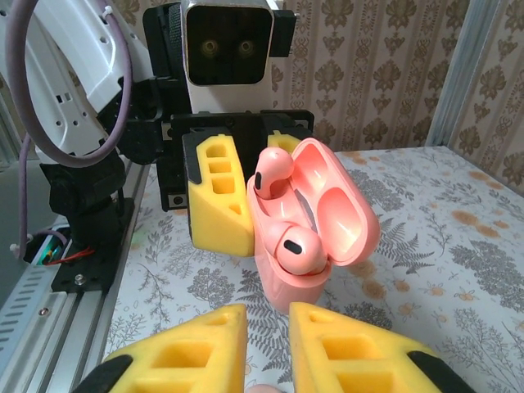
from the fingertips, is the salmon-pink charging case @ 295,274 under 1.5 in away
Yes.
